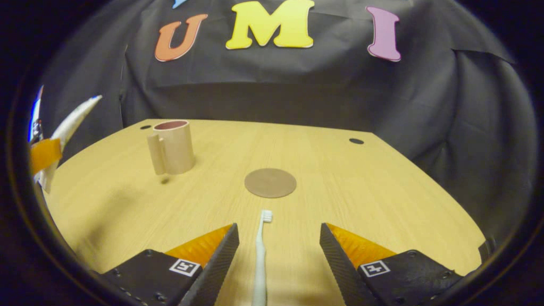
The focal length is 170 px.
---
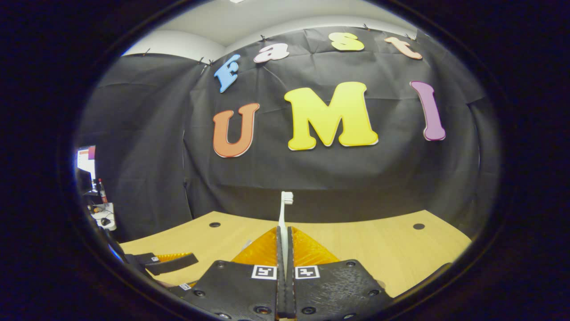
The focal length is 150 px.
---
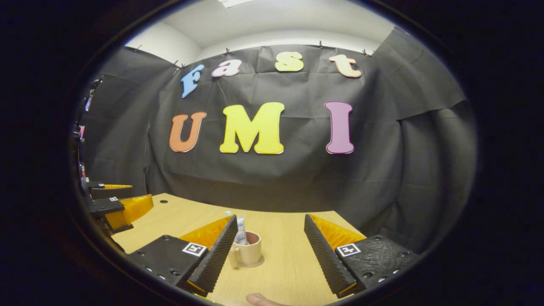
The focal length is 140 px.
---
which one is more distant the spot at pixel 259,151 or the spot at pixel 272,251 the spot at pixel 259,151
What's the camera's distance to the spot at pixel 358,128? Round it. 22in
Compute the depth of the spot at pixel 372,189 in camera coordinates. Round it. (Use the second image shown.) 18in
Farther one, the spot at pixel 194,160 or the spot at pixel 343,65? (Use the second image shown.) the spot at pixel 194,160
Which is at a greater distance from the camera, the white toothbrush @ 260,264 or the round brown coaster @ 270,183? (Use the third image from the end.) the round brown coaster
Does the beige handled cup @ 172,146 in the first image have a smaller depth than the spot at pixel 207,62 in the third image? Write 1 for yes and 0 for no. 1
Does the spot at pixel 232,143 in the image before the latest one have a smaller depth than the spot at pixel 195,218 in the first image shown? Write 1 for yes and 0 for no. 0
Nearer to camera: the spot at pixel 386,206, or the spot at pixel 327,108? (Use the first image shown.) the spot at pixel 386,206
